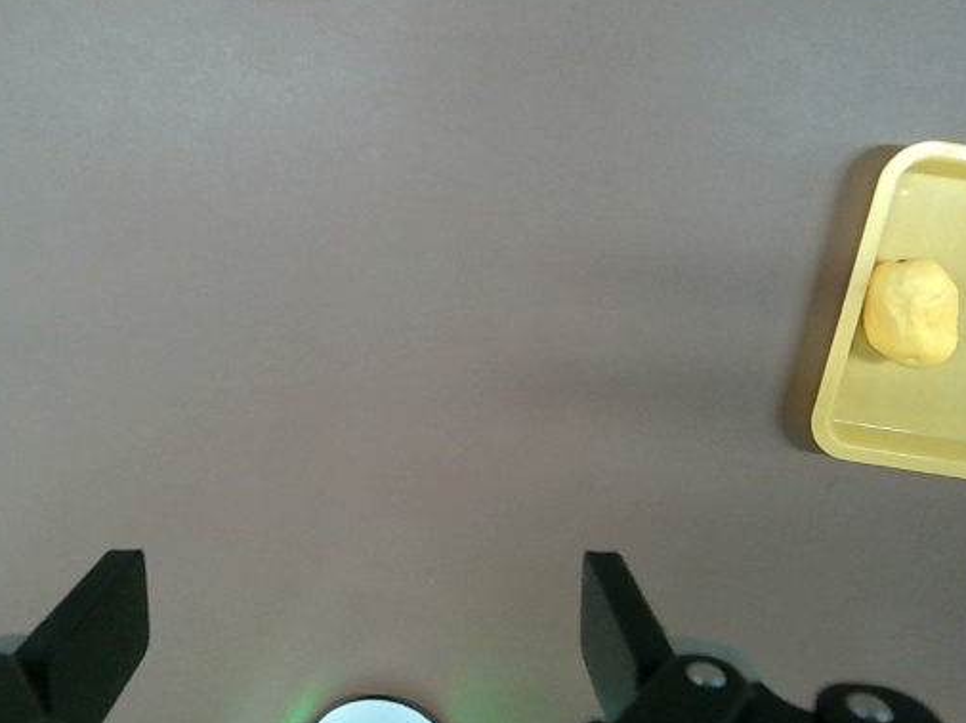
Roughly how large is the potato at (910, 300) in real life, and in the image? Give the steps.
Actual size ≈ 8.2 cm
Edges: (906, 364), (913, 260)
Apparent size = √((913 - 906)² + (364 - 260)²) = 104 px
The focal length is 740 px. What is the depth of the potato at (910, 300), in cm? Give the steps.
Depth = focal length × actual size / apparent size = 740 × 8.2 / 104 = 58.3 cm
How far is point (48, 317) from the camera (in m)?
0.654
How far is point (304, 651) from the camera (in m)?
0.711
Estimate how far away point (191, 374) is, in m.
0.657
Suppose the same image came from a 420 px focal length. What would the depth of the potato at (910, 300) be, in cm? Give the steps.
Depth = focal length × actual size / apparent size = 420 × 8.2 / 104 = 33.1 cm
